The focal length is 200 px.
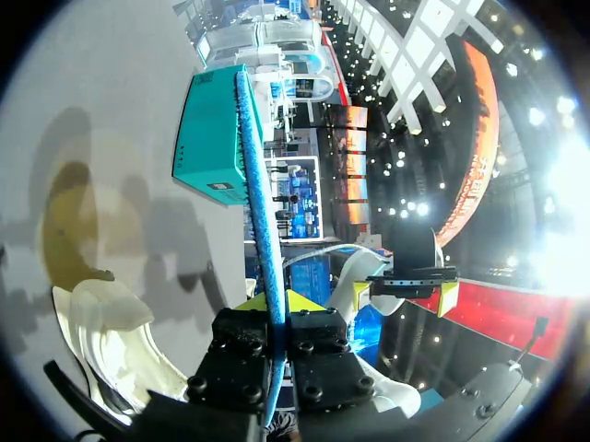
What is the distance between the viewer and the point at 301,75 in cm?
506.3

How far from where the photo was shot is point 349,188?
664.4 centimetres

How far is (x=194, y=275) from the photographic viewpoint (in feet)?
1.37

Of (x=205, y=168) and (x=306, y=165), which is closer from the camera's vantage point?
(x=205, y=168)

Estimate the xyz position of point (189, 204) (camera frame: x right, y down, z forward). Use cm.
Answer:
(-23.5, -3.7, 41.9)

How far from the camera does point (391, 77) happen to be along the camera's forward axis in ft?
14.31

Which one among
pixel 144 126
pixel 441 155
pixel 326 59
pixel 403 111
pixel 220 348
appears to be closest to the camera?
pixel 220 348

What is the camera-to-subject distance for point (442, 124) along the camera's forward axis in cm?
338.4

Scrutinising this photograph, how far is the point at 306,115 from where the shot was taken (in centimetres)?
644.9

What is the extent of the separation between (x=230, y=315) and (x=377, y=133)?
24.972ft

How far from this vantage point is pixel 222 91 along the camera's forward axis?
35.0 cm

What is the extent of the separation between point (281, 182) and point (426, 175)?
4655 mm

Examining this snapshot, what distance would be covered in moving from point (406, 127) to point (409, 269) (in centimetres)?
649.0

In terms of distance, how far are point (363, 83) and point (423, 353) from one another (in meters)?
9.67

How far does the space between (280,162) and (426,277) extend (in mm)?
6712

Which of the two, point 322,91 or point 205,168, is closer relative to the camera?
point 205,168

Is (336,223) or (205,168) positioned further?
(336,223)

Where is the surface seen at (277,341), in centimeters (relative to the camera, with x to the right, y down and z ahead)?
(-0.5, 5.5, 7.7)

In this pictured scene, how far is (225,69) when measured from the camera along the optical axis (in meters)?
0.36

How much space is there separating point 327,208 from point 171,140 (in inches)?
257.68

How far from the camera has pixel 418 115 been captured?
4.18 meters

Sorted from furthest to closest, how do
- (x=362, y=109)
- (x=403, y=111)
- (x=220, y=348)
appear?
(x=362, y=109), (x=403, y=111), (x=220, y=348)

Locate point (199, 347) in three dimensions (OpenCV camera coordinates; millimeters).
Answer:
(-221, 316, 371)
